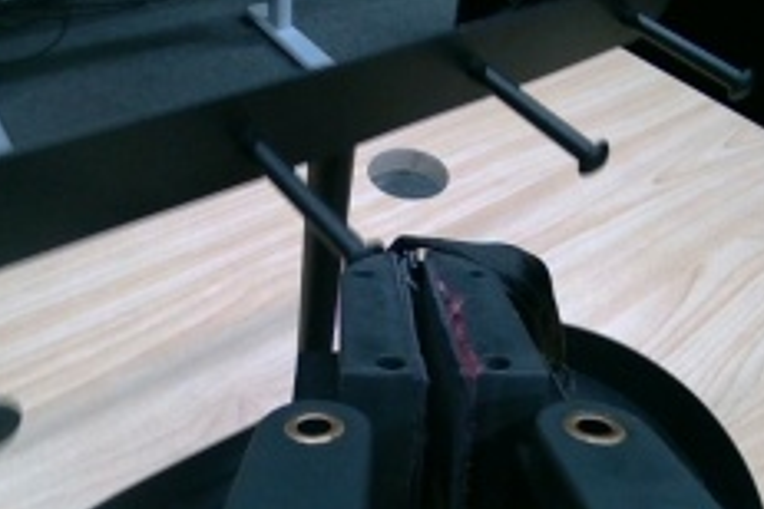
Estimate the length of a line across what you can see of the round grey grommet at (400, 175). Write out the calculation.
Actual span: about 4.9 cm
Edges: (368, 175), (448, 175)
Span in the image = 448 - 368 = 80 px
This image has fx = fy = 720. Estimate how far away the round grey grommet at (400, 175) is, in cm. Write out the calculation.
Distance from the camera = focal length * actual span / span in the image = 720 * 4.9 / 80 = 44.1 cm
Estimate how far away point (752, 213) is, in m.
0.435
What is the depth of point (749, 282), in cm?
39.5
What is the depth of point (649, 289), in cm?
38.6
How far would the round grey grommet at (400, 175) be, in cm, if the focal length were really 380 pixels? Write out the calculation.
Distance from the camera = focal length * actual span / span in the image = 380 * 4.9 / 80 = 23.3 cm
